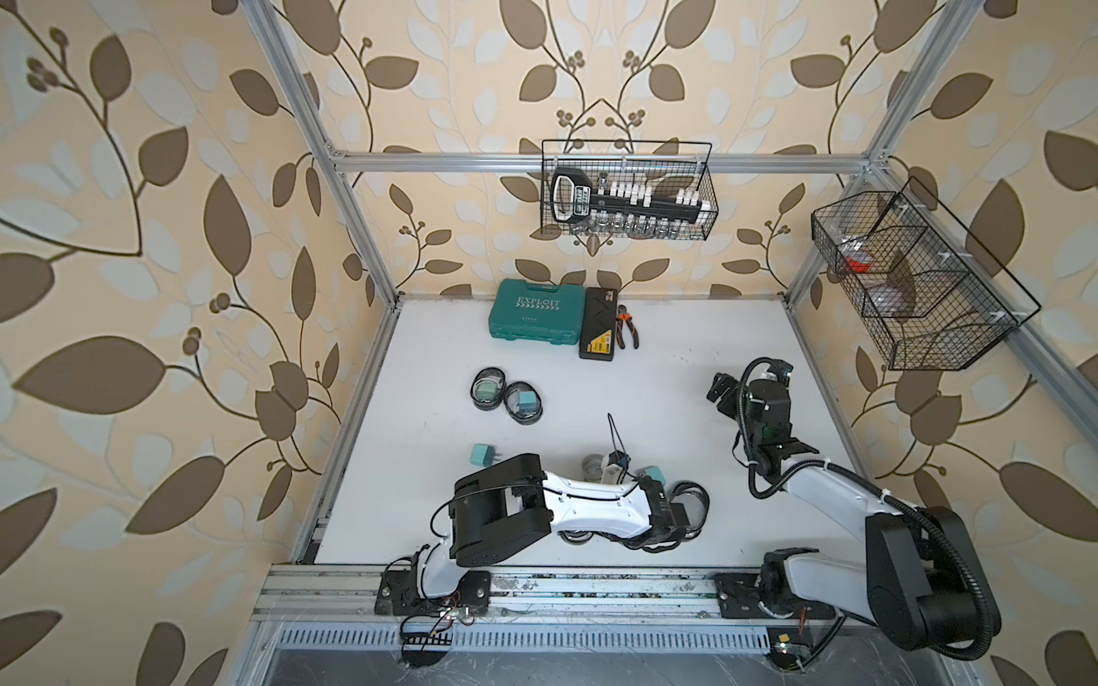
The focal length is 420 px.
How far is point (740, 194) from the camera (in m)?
1.008
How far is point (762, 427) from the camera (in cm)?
68.3
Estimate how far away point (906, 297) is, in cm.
81.0
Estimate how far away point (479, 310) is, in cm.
121.0
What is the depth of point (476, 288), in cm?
123.8
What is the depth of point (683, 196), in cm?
83.0
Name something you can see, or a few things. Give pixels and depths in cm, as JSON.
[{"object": "black socket set holder", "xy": [574, 195], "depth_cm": 85.6}, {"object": "green plastic tool case", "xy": [520, 310], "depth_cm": 114.2}, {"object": "red item in basket", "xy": [860, 262], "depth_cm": 82.1}, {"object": "orange black pliers", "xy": [624, 319], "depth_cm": 116.9}]
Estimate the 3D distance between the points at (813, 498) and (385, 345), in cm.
102.5
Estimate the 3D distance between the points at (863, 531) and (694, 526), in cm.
36.2
